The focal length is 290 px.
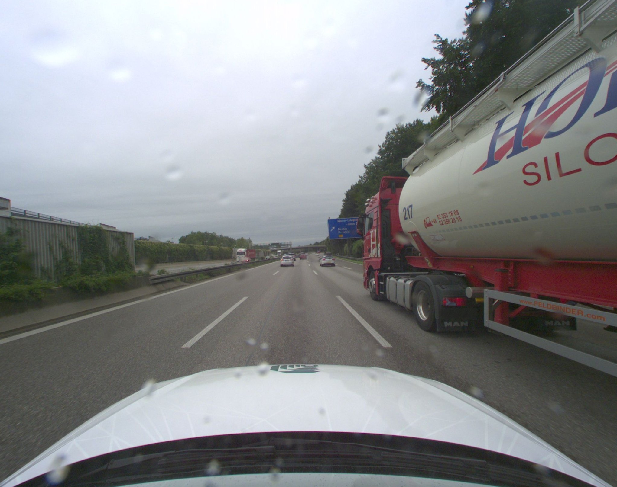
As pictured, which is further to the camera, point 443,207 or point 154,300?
point 154,300

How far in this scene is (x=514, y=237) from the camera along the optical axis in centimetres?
398

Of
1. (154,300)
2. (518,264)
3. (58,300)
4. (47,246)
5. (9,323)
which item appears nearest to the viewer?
(518,264)

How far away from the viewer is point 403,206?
8374 millimetres

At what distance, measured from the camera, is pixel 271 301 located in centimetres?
967

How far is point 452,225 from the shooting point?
507 cm

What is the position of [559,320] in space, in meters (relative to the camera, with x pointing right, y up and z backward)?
(2.77, -0.85, -3.41)

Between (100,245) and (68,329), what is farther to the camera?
(100,245)

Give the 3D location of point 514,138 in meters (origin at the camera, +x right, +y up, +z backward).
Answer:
(2.35, 1.18, -3.56)

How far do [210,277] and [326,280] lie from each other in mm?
8192

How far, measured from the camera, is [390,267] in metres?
8.18

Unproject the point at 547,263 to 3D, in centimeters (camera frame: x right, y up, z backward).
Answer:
(289, -25, -376)

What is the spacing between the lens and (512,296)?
383 centimetres

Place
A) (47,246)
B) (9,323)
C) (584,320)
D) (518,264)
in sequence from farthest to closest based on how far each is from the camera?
(47,246)
(9,323)
(584,320)
(518,264)

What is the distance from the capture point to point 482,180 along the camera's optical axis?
4084 mm

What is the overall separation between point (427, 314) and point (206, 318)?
5067 millimetres

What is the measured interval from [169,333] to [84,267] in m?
5.77

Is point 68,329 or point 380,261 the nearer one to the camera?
point 68,329

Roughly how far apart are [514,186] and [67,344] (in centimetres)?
729

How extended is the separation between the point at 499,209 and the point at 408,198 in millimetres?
4603

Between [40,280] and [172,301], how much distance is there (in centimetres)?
360

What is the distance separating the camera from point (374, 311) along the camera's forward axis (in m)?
7.89

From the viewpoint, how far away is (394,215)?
8.35 metres
